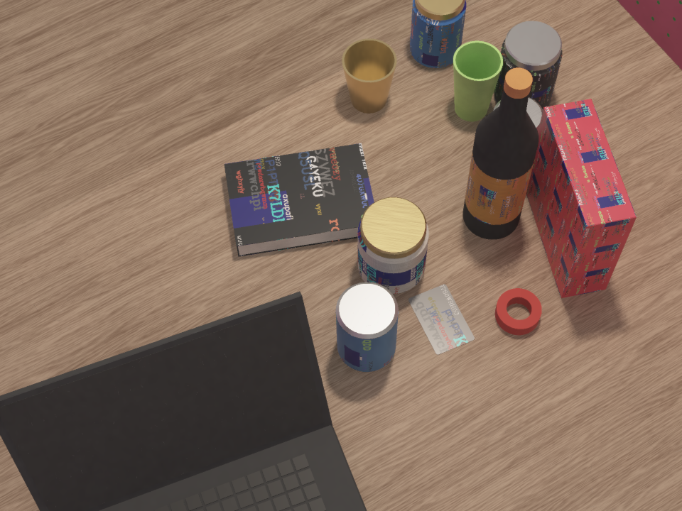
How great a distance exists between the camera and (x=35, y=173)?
2.67m

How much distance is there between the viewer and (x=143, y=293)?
58.83 inches

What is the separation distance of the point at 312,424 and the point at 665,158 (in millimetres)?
616

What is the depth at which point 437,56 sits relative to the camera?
1627 mm

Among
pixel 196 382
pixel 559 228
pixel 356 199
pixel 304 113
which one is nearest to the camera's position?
pixel 196 382

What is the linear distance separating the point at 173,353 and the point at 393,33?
1764 mm

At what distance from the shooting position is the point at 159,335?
1.47 metres

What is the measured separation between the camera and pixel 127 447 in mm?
1303

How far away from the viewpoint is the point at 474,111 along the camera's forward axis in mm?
1588

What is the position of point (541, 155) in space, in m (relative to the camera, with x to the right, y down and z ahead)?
(0.251, -0.126, 1.445)

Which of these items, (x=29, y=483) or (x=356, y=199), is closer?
(x=29, y=483)

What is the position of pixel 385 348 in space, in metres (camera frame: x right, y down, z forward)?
(0.053, 0.112, 1.388)

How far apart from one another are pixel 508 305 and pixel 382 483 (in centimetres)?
28.4

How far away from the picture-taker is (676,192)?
155.5cm

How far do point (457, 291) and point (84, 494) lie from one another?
1.727ft

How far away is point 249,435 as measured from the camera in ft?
4.45

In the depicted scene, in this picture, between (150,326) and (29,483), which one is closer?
(29,483)
